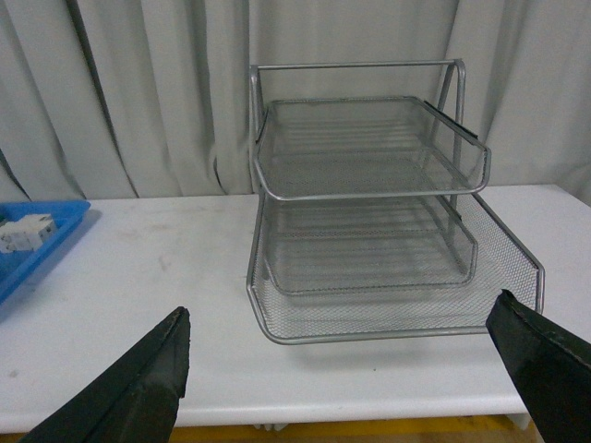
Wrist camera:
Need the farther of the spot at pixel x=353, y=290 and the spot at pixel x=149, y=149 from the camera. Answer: the spot at pixel x=149, y=149
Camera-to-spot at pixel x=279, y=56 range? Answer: 60.7 cm
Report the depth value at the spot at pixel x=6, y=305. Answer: 49.3 cm
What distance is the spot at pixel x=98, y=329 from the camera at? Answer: 45.3 cm
